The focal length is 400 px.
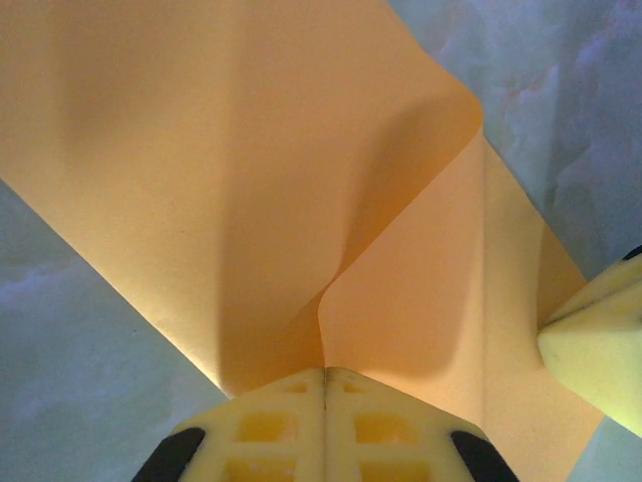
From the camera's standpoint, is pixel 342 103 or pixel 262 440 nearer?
pixel 262 440

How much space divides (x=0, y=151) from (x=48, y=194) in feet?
0.04

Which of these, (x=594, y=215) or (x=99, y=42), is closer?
(x=99, y=42)

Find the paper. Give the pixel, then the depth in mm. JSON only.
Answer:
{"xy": [252, 152], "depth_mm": 93}

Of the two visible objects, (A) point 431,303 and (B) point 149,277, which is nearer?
(B) point 149,277

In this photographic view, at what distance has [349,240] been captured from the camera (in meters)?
0.10

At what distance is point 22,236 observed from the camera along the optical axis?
0.08m

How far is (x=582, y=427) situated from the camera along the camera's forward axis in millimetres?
124

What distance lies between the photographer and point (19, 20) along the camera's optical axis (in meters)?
0.08

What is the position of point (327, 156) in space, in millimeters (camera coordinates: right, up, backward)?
(2, 21, -99)

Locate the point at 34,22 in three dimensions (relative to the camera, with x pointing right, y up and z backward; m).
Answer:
(-0.058, 0.044, -0.080)

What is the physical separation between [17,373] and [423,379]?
92 mm

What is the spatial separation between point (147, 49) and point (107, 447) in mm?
85

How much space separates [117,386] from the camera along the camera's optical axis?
0.269ft

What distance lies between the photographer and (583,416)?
4.89 inches

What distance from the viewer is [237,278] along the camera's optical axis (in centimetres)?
9.1

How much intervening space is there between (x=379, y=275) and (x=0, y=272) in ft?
0.27

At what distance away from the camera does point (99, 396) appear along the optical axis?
8.1cm
